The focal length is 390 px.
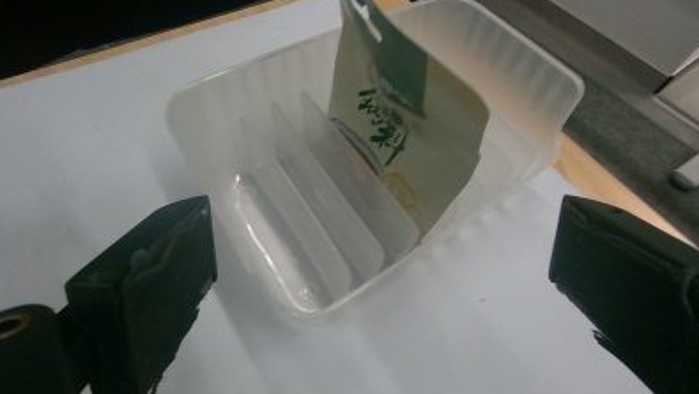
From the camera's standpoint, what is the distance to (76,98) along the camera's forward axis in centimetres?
32.3

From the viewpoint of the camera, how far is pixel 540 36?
4.844 ft

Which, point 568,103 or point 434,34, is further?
point 434,34

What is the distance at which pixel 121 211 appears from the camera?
272 mm

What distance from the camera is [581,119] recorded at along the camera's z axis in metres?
1.267

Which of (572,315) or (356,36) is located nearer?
(356,36)

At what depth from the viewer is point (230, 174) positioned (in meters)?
0.284

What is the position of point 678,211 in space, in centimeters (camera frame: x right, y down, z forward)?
(94.9, 4.1, 110.1)

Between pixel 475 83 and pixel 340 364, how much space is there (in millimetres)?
232

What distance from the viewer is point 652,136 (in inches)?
49.08

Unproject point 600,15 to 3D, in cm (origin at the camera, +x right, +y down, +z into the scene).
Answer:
(90.2, -65.5, 135.8)

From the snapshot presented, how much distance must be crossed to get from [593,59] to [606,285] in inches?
66.53

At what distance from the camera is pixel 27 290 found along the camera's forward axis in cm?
24.0

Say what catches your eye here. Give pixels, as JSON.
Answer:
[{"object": "clear bin", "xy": [241, 112]}]

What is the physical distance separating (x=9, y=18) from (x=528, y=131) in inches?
39.98

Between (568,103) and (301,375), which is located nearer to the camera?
(301,375)

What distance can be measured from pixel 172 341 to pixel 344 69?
191 millimetres

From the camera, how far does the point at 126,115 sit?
31.6 centimetres
